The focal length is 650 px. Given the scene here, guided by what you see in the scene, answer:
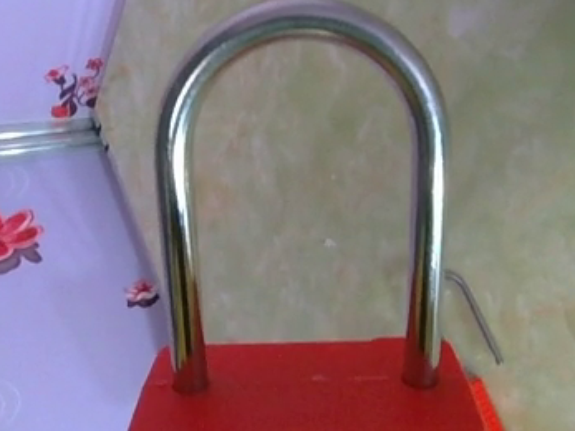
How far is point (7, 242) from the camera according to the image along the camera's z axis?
76.4cm

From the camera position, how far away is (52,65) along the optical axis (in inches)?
29.28

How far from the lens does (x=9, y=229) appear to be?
772mm

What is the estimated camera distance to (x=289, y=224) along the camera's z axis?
1.560ft

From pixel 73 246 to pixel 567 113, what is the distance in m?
0.650

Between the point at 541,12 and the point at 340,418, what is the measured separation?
0.260 meters

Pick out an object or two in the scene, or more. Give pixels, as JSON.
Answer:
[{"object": "thin bent wire", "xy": [479, 319]}, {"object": "steel shackle", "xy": [307, 33]}]

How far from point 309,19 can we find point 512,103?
260 millimetres

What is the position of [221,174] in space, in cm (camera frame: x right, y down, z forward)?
(-5.6, -3.4, 54.9)

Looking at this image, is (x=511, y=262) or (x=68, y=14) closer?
(x=511, y=262)

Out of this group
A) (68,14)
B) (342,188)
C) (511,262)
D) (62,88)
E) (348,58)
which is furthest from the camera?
(62,88)

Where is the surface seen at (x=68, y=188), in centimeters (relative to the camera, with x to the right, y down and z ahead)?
(-28.0, -3.4, 83.1)

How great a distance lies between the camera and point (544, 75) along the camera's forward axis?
0.286 m

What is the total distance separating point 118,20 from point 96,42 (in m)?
0.058

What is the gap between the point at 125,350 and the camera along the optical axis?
0.760 metres

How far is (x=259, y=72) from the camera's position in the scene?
0.475 m

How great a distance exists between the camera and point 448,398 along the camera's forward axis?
7.4 cm

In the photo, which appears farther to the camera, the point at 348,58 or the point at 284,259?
the point at 284,259
